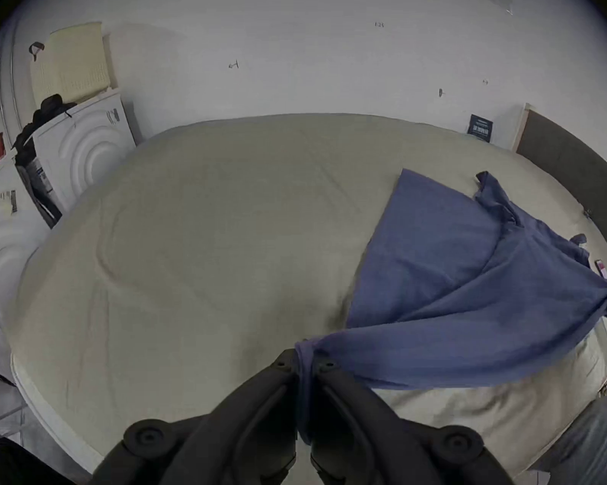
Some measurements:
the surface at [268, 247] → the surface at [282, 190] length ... 0.128 metres
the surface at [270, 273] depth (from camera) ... 0.229 metres
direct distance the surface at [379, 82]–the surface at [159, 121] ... 1.127 metres
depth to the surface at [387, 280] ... 0.213 metres
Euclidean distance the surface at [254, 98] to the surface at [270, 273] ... 0.979 metres
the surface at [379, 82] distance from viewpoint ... 0.783 metres
